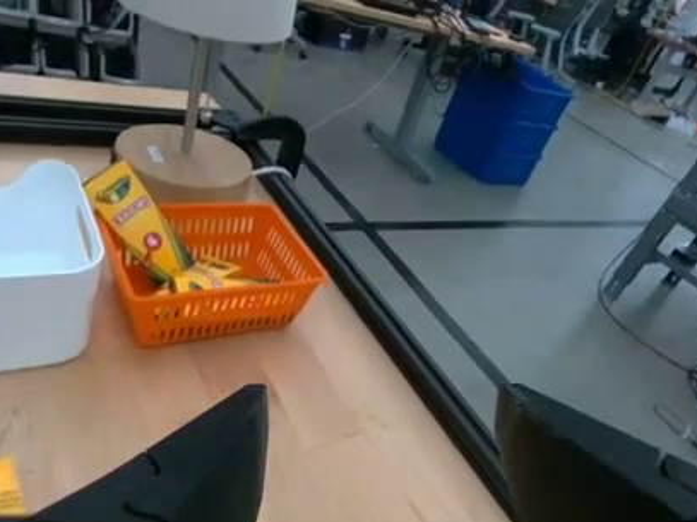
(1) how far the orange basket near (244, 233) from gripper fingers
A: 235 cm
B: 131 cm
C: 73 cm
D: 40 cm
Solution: D
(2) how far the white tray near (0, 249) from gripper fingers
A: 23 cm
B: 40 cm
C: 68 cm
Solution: B
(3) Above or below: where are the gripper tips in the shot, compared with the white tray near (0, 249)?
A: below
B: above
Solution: A
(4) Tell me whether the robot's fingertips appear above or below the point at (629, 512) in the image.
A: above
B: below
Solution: A
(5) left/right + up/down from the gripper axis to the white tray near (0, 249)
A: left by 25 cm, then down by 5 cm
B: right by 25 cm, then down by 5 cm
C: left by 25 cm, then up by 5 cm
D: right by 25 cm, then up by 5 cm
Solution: A
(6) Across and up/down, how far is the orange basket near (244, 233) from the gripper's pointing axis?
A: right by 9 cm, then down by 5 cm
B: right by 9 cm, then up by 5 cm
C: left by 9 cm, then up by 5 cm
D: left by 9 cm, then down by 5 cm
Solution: D
